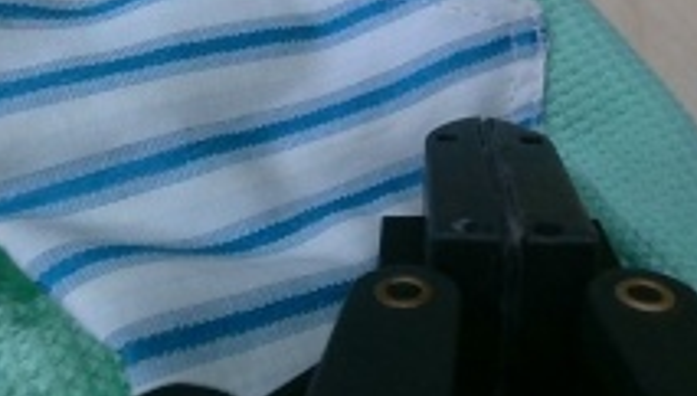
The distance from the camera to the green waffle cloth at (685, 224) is 9.4 centimetres.
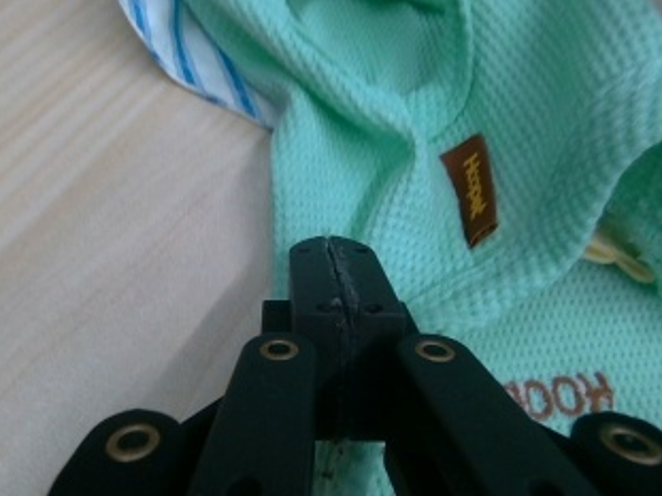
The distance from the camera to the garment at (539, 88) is 13.6 centimetres.
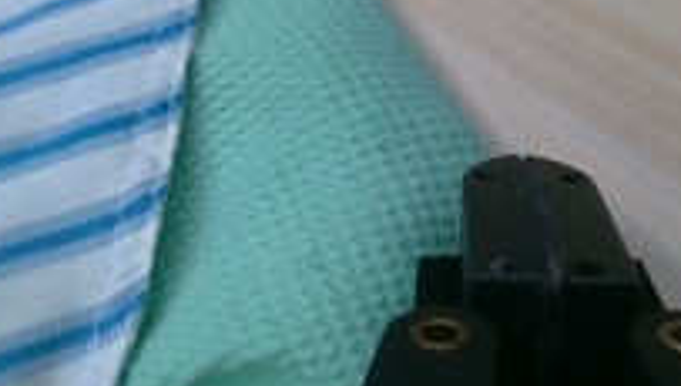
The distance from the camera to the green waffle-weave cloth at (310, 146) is 11.0 centimetres.
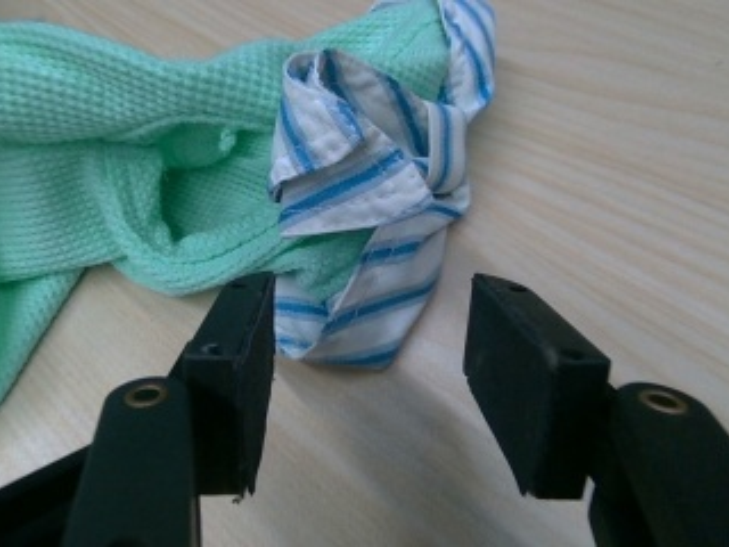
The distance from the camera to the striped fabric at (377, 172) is 11.8 centimetres.
